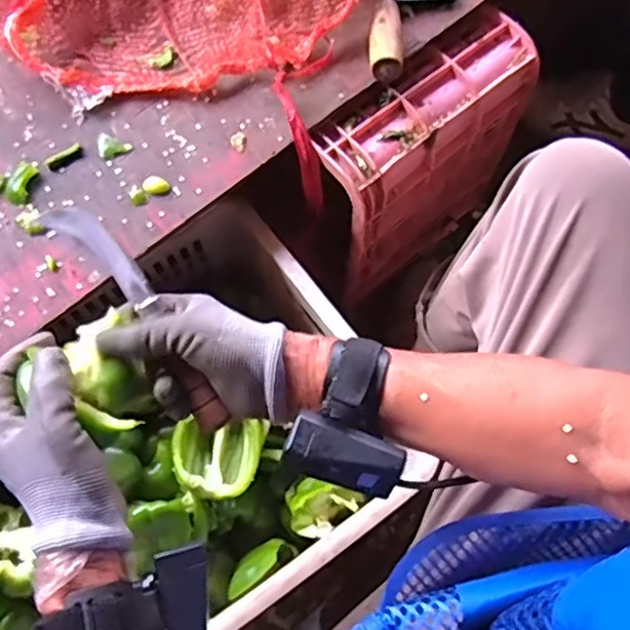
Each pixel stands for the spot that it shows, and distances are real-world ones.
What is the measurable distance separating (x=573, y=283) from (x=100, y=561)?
0.373m

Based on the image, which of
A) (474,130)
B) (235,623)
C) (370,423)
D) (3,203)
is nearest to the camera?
(370,423)

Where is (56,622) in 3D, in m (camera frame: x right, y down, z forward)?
(-0.135, 0.161, 0.330)

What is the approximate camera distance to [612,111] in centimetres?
97.3

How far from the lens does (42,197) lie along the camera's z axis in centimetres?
59.5

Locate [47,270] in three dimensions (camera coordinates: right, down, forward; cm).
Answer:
(-23.8, -4.0, 56.7)

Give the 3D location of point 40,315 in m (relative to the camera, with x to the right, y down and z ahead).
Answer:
(-0.238, 0.001, 0.551)

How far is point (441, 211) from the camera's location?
85.7cm

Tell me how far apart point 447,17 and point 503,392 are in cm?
47.2

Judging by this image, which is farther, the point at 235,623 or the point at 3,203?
the point at 3,203

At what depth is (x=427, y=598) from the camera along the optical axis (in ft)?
1.182

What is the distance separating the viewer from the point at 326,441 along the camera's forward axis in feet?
1.210

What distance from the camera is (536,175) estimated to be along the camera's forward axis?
0.504 metres

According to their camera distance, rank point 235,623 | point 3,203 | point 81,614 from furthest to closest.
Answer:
point 3,203
point 235,623
point 81,614

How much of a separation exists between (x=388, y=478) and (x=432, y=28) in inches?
19.73

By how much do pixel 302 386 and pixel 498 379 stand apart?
118mm

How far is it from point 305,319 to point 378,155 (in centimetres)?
18.6

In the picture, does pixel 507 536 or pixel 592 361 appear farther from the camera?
pixel 592 361

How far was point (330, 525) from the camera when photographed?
60.7 cm

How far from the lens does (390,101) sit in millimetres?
651

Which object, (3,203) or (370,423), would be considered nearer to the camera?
(370,423)

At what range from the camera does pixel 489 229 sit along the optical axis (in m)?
0.548

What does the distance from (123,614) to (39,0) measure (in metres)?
0.578
